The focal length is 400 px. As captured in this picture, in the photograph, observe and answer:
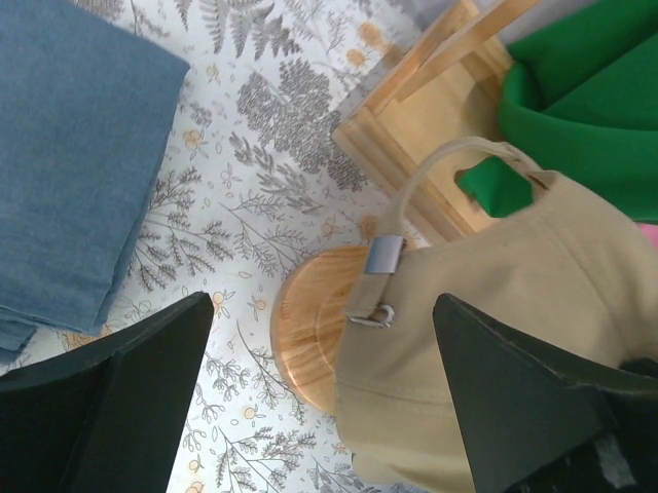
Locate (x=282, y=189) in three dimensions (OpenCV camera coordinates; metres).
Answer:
(-0.045, -0.057, 0.367)

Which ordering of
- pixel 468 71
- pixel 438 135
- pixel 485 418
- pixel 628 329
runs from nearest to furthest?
1. pixel 485 418
2. pixel 628 329
3. pixel 438 135
4. pixel 468 71

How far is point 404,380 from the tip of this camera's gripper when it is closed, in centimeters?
6.4

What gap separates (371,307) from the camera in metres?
0.197

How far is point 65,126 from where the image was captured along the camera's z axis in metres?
0.267

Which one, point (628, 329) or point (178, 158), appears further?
point (178, 158)

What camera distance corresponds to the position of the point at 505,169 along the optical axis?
479 mm

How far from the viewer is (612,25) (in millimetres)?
342

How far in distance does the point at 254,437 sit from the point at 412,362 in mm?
206

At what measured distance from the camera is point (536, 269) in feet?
0.582

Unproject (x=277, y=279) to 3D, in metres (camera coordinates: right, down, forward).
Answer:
(-0.048, 0.025, 0.355)

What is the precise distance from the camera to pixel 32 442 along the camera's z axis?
60mm

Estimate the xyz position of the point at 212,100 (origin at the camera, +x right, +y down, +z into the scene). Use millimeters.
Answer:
(-104, -133, 346)

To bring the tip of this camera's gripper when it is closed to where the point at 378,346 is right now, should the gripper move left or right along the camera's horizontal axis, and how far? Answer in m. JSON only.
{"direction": "right", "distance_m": 0.026}

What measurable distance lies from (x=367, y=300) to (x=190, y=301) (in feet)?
0.310

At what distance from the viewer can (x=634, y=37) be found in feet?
1.081

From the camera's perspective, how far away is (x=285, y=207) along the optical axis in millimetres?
367

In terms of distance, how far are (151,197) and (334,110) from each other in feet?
0.654

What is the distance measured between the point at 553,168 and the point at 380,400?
33.3cm

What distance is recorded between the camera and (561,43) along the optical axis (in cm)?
39.1

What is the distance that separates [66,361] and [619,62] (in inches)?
17.21

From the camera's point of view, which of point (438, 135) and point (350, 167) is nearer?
point (350, 167)

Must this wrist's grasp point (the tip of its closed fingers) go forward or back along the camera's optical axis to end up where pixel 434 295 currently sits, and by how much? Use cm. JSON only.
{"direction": "forward", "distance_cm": 3.6}

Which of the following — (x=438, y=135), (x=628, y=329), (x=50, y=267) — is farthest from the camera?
(x=438, y=135)

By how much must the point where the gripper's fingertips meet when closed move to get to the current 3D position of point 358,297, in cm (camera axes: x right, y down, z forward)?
(1.7, 0.5, 5.4)

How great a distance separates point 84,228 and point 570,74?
457mm

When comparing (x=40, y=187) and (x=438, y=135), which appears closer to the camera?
(x=40, y=187)
